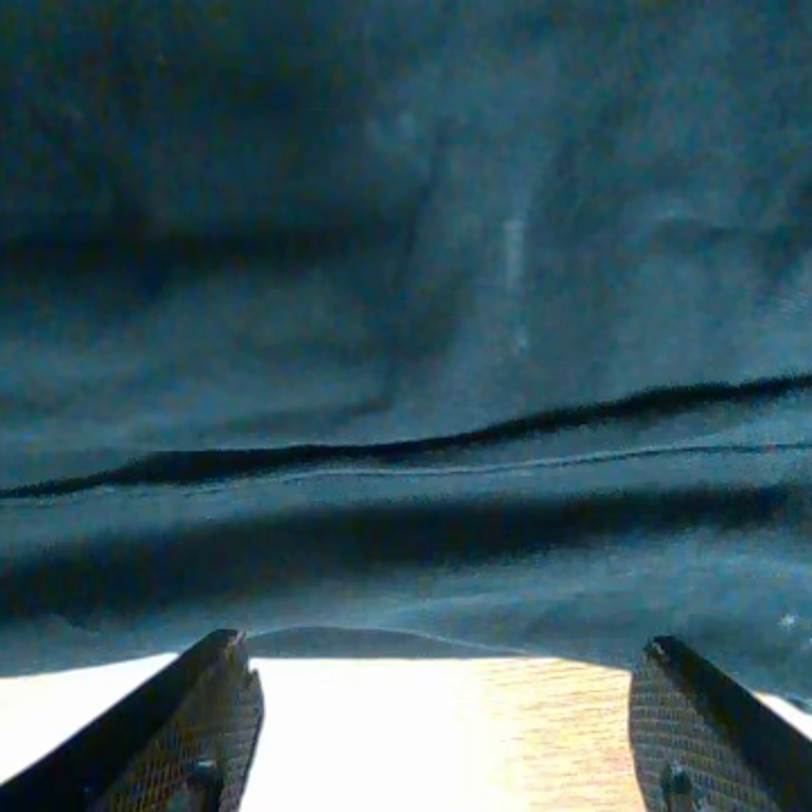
The end-effector-frame vertical offset from the gripper line to the dark fabric at (504, 325) comes out to 22mm up.
Along the gripper's pointing direction, the dark fabric at (504, 325) lies ahead of the fingertips by 76mm.
The side offset from the fingertips to the dark fabric at (504, 325) works out to 12mm right.
